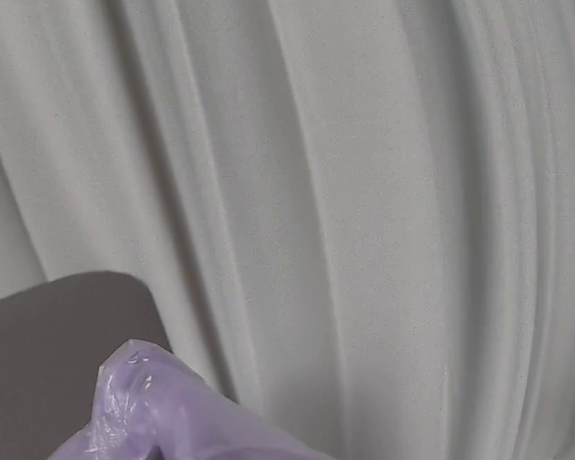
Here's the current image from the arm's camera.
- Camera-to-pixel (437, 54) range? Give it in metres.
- About 0.438 metres.
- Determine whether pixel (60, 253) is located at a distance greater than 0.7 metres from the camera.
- No.
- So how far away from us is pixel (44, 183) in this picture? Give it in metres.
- About 0.381 metres.
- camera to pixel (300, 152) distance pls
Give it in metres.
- About 0.420 metres.
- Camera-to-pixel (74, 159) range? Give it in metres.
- About 0.388 metres.
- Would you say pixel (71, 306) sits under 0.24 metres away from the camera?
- No.
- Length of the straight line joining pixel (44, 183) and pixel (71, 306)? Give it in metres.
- About 0.162 metres.
